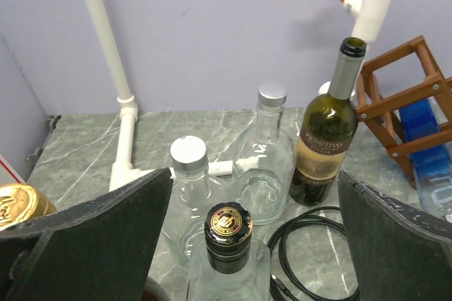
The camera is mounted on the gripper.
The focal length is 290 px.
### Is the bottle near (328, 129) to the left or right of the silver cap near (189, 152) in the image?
right

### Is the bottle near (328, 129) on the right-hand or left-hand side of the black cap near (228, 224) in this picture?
right

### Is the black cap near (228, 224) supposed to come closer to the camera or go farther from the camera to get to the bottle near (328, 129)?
farther

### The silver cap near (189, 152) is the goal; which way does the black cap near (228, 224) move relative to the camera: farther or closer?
farther

